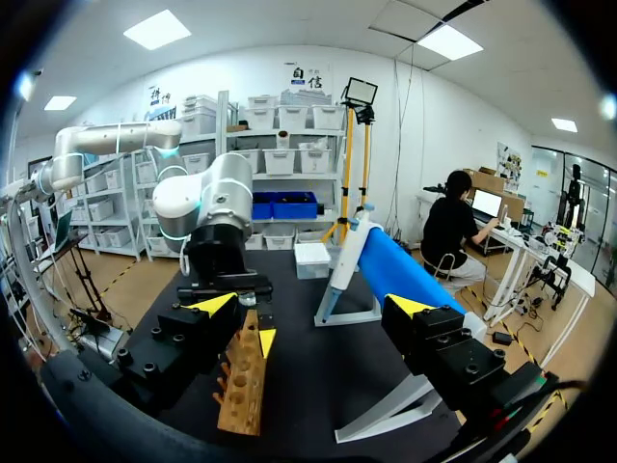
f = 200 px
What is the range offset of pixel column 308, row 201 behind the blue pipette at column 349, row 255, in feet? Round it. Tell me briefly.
6ft.
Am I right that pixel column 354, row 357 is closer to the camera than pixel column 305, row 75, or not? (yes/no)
yes
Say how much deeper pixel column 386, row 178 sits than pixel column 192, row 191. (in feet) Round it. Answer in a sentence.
Depth difference is 7ft.
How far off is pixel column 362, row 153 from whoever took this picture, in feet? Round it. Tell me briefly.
7ft or so.
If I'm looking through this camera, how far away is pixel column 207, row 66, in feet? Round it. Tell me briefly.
Estimated at 6ft.
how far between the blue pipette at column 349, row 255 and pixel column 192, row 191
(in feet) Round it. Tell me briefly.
1ft
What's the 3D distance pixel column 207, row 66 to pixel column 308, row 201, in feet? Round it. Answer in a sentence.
They're about 7ft apart.
